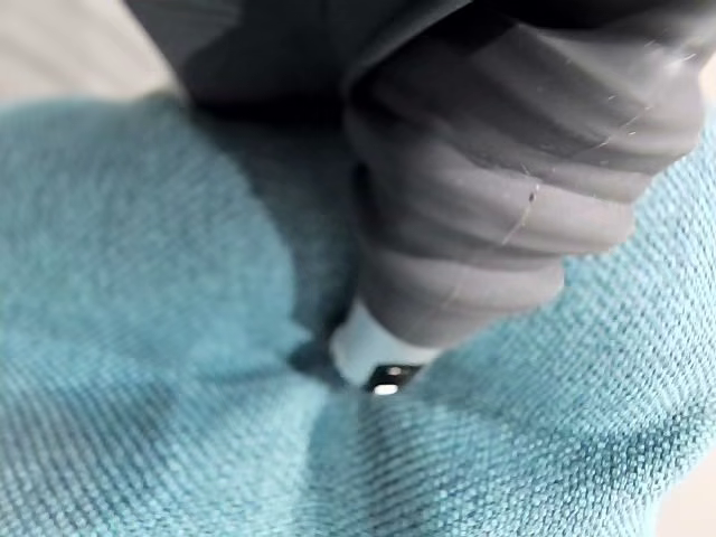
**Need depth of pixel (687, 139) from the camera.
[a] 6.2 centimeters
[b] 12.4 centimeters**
a

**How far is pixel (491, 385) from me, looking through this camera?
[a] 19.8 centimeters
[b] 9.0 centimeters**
b

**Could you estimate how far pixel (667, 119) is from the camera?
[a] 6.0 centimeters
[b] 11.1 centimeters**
a

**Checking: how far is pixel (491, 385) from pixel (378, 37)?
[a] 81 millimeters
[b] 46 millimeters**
a

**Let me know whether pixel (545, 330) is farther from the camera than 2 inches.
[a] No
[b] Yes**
b

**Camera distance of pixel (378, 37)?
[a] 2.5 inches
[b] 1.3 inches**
a

